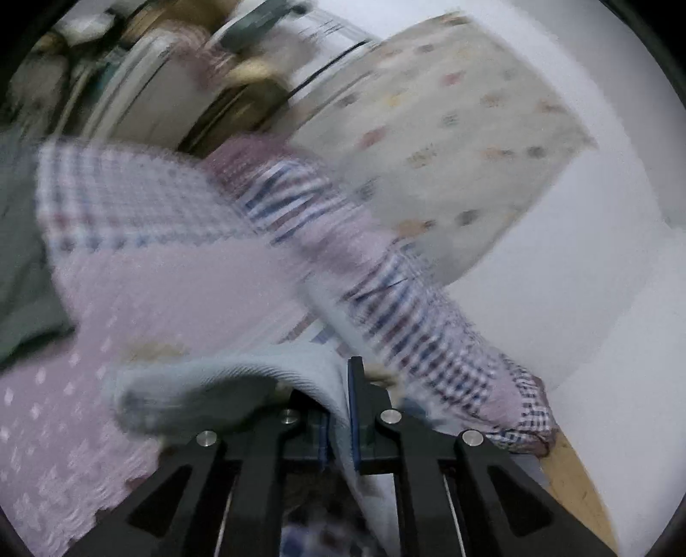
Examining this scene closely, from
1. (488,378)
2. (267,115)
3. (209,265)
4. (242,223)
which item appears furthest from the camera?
(267,115)

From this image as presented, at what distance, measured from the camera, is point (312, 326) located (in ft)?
1.857

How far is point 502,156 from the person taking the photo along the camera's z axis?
3.299ft

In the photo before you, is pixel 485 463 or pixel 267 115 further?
pixel 267 115

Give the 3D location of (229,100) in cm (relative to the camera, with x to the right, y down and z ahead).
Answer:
(-47.9, -86.3, 85.0)

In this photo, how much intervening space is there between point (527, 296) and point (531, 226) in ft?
1.214

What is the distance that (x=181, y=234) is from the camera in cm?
40.3

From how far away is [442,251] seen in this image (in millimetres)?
1187

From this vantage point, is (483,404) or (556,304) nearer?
(483,404)

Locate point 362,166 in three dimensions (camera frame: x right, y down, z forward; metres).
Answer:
(0.115, -0.615, 1.138)

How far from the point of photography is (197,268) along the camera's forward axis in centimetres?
39.3

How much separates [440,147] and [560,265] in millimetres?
915

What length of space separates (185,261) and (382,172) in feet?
3.373

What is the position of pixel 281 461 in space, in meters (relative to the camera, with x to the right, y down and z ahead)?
(-0.016, 0.045, 0.062)

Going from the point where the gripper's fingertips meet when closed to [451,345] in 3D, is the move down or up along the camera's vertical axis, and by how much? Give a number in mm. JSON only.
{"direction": "down", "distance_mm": 126}

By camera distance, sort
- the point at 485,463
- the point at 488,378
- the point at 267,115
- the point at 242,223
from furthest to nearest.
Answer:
the point at 267,115
the point at 488,378
the point at 242,223
the point at 485,463

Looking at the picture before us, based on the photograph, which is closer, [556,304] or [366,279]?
[366,279]

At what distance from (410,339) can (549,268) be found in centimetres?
100.7

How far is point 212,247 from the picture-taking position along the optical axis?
468 millimetres

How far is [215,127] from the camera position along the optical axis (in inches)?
36.11

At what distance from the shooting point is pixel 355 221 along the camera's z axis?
0.820m

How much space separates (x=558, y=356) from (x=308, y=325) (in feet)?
5.193

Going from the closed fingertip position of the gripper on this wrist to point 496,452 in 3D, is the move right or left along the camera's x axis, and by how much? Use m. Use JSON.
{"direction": "right", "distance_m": 0.046}

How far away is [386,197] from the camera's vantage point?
45.69 inches

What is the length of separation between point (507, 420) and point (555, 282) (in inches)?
32.49

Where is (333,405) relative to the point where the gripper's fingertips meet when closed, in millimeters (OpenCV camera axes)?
(-1, 1, -48)

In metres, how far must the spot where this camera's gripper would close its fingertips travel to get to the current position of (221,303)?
0.319
